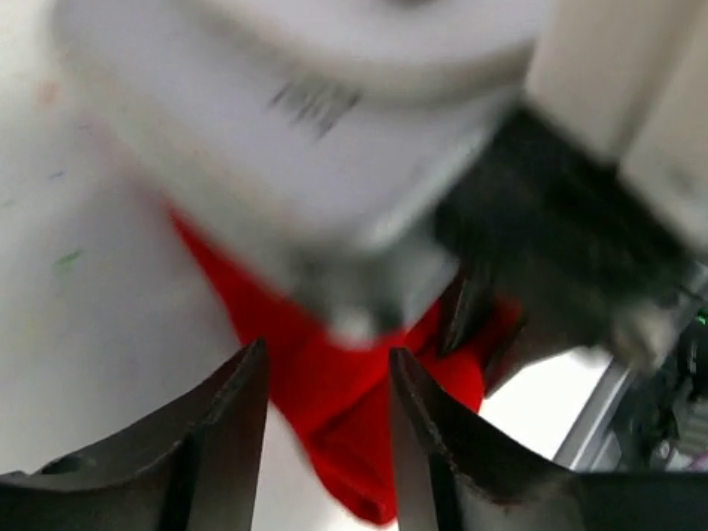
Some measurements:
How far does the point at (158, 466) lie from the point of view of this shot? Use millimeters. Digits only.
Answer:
73
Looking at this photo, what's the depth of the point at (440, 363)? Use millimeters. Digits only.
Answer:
175
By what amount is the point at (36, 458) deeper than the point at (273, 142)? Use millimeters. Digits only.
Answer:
89
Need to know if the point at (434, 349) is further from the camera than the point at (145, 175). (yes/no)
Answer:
Yes
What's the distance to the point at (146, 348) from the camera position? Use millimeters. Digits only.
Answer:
151
